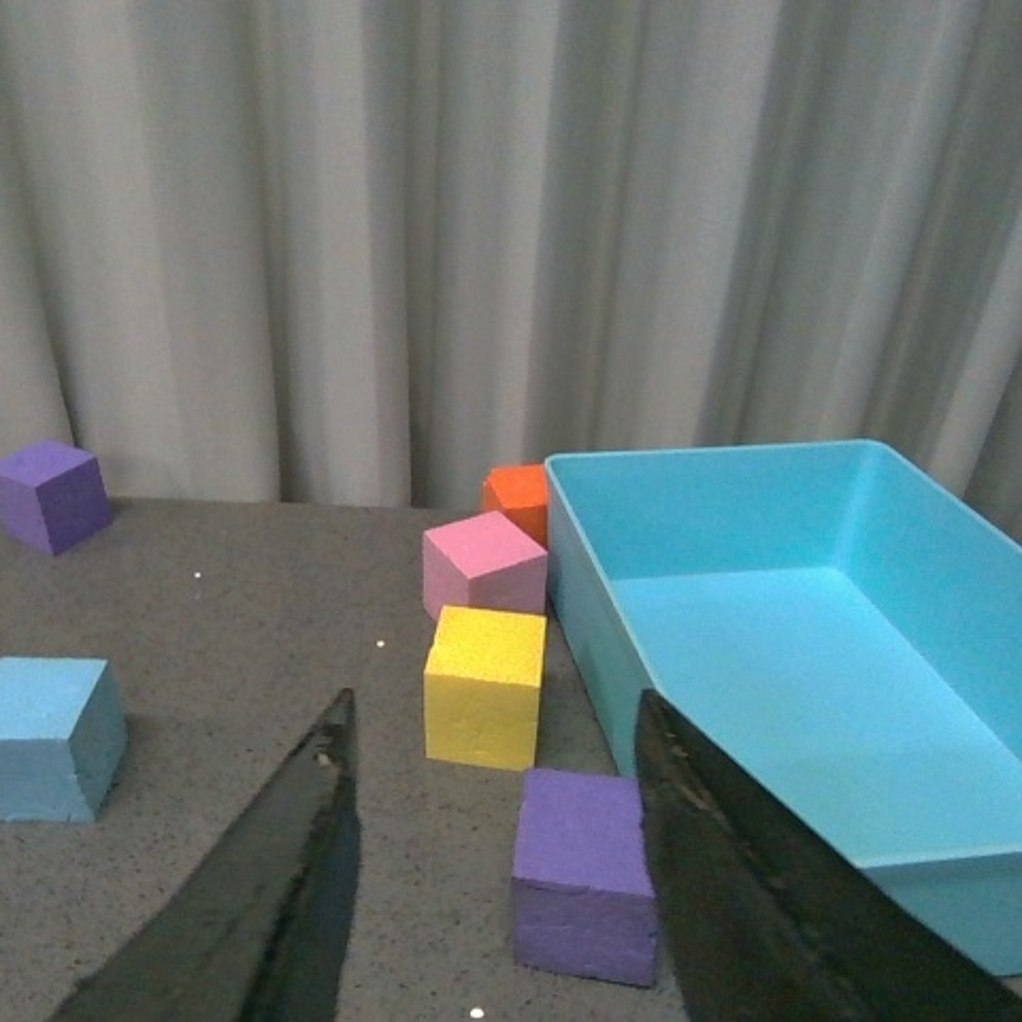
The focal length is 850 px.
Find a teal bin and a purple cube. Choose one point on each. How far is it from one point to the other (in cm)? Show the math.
Teal bin: pixel (842, 622), depth ~ 56.7 cm
Purple cube: pixel (586, 920), depth ~ 34.1 cm
Offset in the image plane ~ 23.8 cm
Depth offset = 56.7 - 34.1 = 22.6 cm
Distance = sqrt(offset in the image plane**2 + depth offset**2) = sqrt(23.8**2 + 22.6**2) = 32.8 cm
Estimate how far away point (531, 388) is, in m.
0.684
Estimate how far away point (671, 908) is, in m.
0.086
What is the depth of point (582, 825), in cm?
35.7
